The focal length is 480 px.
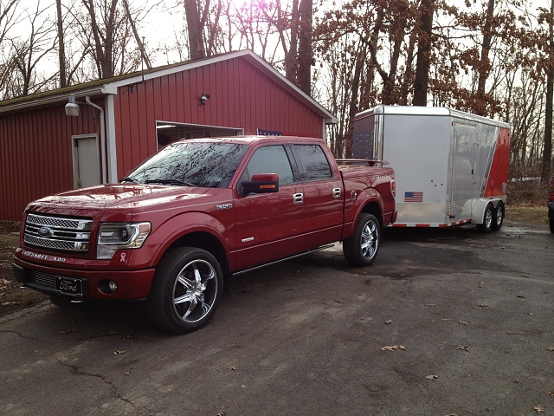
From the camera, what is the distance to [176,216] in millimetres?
4555

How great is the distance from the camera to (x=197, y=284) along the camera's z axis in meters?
4.77

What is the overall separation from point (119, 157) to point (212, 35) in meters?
19.0

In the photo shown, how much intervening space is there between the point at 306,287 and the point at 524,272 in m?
3.55

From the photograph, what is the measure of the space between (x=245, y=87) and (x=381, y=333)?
35.7 feet

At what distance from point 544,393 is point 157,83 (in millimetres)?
10465

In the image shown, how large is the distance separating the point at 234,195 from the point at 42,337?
7.65ft

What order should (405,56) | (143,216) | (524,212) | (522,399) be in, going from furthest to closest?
(405,56)
(524,212)
(143,216)
(522,399)

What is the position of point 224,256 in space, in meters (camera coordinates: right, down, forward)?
(-0.56, 0.51, 5.14)

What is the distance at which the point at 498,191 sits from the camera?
496 inches

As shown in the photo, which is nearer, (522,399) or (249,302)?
(522,399)

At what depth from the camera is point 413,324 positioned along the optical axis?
493cm

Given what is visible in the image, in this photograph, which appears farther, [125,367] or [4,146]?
[4,146]

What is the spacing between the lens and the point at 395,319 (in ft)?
16.7

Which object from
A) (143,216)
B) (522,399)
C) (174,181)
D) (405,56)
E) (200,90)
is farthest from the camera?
(405,56)

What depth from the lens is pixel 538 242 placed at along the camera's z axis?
10.6 m

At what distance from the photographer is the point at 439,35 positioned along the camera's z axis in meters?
19.2

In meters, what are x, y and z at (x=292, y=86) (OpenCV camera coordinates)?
(0.49, -3.92, 15.57)

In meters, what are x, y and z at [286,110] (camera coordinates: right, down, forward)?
(0.30, -3.20, 15.90)

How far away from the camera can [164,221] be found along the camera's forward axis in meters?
4.43

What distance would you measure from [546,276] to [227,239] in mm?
5031

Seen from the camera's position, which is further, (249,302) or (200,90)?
(200,90)

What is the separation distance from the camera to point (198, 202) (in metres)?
4.78
